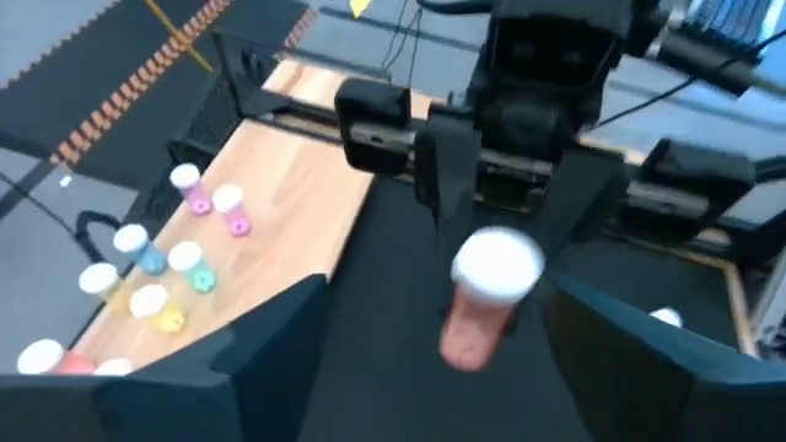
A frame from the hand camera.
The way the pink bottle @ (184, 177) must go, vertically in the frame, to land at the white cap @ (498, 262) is down.
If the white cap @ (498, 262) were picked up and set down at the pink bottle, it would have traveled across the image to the left.
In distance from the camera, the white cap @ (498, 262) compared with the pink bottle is closer.
